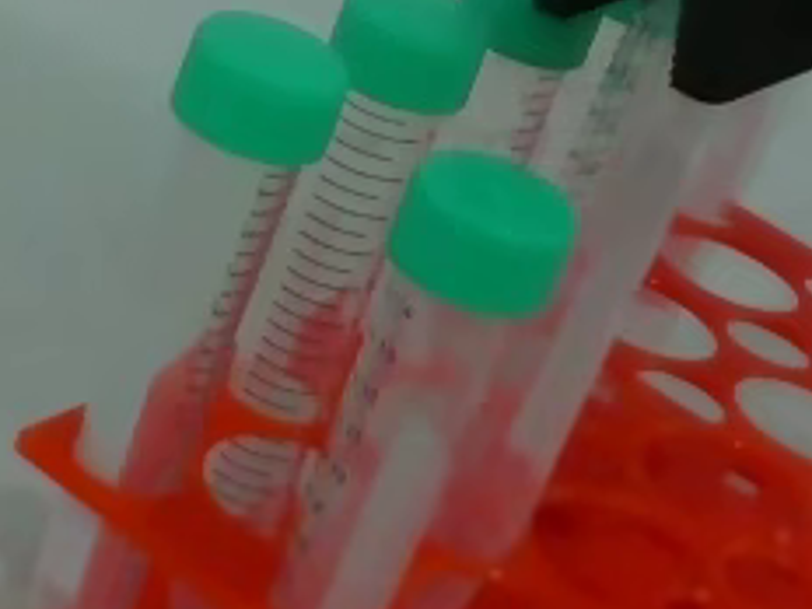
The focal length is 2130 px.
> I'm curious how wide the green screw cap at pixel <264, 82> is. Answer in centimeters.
1.9 centimeters, roughly.
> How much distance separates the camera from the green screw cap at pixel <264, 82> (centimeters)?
25.5 centimeters or so.
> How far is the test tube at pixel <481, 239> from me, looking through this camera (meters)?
Looks like 0.241 meters.
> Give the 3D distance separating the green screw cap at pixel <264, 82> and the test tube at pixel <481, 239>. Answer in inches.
Approximately 1.3 inches.
